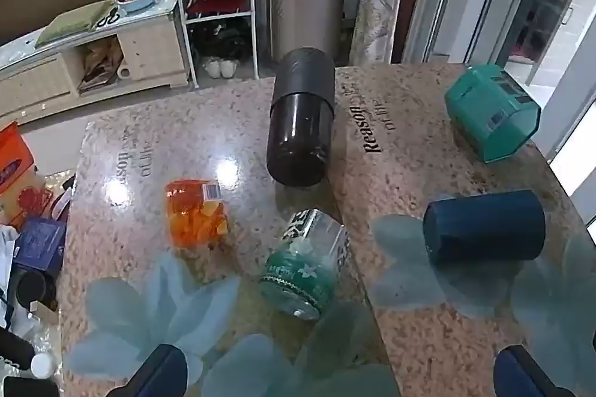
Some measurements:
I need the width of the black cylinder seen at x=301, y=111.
6.9 cm
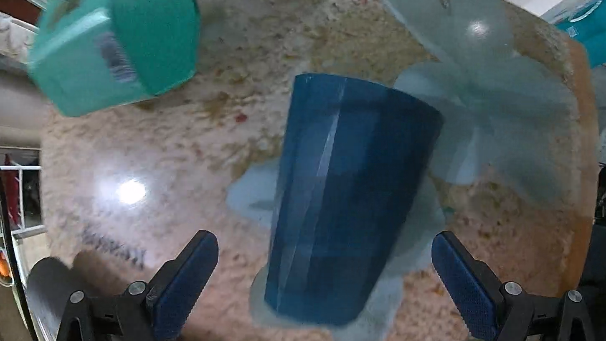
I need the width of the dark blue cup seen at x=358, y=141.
6.0 cm
